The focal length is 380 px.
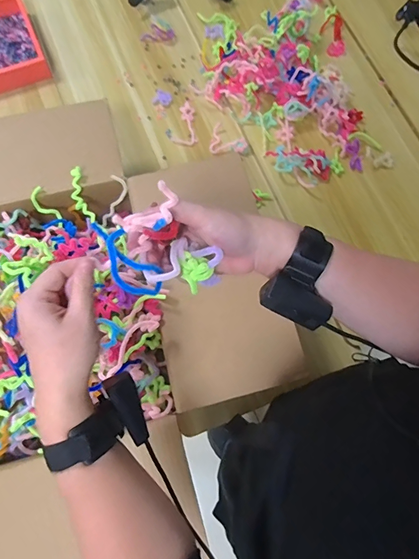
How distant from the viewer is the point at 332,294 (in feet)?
1.304

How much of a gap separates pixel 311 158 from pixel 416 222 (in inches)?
11.82

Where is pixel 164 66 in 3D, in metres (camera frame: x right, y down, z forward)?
(-0.128, -0.612, 1.084)

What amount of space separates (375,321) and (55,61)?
113.8cm

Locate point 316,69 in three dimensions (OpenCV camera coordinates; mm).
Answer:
(285, -558, 997)

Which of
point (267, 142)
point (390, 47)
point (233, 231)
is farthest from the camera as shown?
point (390, 47)

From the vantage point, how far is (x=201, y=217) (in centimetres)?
36.3

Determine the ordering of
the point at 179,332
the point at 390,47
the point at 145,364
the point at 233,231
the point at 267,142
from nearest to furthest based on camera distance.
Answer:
the point at 233,231 < the point at 179,332 < the point at 145,364 < the point at 267,142 < the point at 390,47

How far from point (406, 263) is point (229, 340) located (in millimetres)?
304

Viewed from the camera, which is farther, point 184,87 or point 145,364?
point 184,87

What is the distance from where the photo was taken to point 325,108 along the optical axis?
0.954 metres

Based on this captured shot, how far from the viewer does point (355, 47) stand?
1.121 m

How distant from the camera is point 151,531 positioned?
1.164 ft

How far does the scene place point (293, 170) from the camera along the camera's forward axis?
3.021 feet

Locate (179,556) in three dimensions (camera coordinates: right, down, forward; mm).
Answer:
(-28, 257, 357)

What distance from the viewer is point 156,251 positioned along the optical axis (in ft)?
1.370

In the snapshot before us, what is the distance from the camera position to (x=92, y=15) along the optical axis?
115.9cm

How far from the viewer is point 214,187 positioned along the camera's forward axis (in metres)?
0.676

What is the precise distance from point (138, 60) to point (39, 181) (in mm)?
548

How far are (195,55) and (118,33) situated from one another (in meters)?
0.255

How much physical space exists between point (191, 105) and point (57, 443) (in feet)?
3.020

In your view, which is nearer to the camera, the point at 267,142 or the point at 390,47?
the point at 267,142
